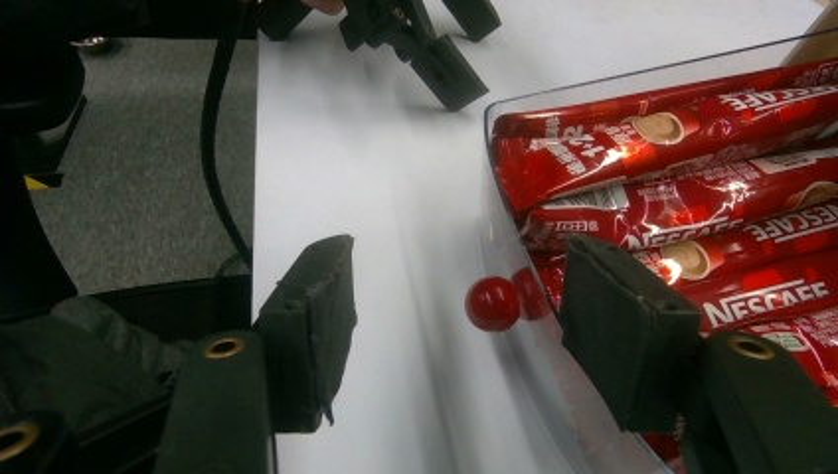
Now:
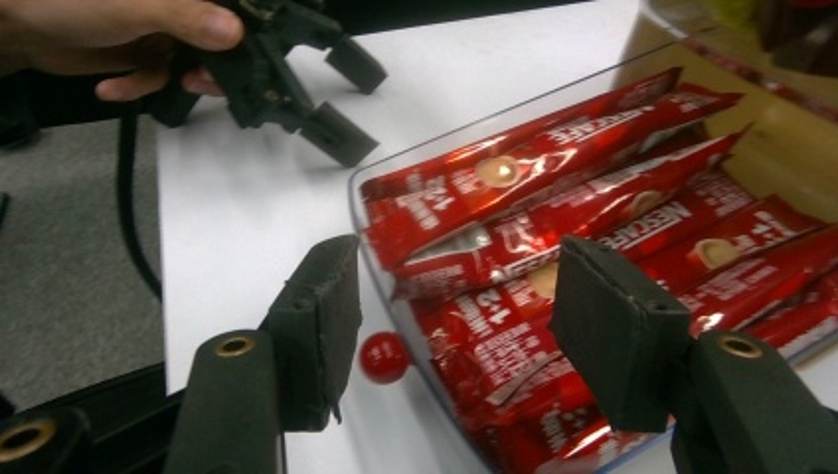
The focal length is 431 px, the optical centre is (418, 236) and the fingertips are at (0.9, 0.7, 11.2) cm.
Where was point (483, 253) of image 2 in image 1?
[620, 215]
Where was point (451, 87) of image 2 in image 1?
[568, 48]
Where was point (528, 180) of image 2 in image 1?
[692, 143]
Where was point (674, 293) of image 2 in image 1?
[830, 297]
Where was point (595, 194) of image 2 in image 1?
[759, 174]
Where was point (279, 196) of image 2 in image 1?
[377, 128]
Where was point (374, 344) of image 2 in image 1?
[487, 288]
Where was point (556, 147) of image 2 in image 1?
[729, 112]
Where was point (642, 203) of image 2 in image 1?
[813, 194]
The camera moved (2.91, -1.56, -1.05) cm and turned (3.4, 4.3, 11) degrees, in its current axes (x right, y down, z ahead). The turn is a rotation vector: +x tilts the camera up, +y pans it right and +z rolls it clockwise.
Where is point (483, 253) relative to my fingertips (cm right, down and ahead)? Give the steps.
Same point in image 1: (620, 215)
Lens distortion: small
With the camera's turn undone = (620, 215) rotated by (-3.4, -4.3, -11) degrees = (576, 207)
Parallax in x = 576 − 483 = 93 px
Pixels from centre = 576 − 418 = 158 px
Depth = (focal length × move right − pixels from centre × move ahead) / parallax = (431 × 2.91 − 158 × (-1.05)) / 93 = (1254.21 − (-165.9)) / 93 = 1420.11 / 93 = 15.3 cm
Right of the camera = (x − centre x) × depth / focal length = (483 − 418) × 15.3 / 431 = 2.3 cm
Down from the camera = (y − centre y) × depth / focal length = (253 − 236) × 15.3 / 431 = 0.6 cm
Offset = (right, down, depth) − fingertips = (2.3, 0.6, 15.3) − (0.9, 0.7, 11.2) = (1.4, -0.1, 4.1) cm
Would closing now pinch that exact spot? no
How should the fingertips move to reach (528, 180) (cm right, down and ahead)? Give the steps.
Same point in image 1: (692, 143)
Lens distortion: small
With the camera's turn undone = (692, 143) rotated by (-3.4, -4.3, -11) degrees = (627, 128)
Parallax in x = 627 − 528 = 99 px
Pixels from centre = 627 − 418 = 209 px
Depth = (focal length × move right − pixels from centre × move ahead) / parallax = (431 × 2.91 − 209 × (-1.05)) / 99 = (1254.21 − (-219.45)) / 99 = 1473.66 / 99 = 14.9 cm
Right of the camera = (x − centre x) × depth / focal length = (528 − 418) × 14.9 / 431 = 3.8 cm
Down from the camera = (y − centre y) × depth / focal length = (180 − 236) × 14.9 / 431 = -1.9 cm
Offset = (right, down, depth) − fingertips = (3.8, -1.9, 14.9) − (0.9, 0.7, 11.2) = (2.9, -2.6, 3.7) cm
Would closing now pinch that exact spot? no
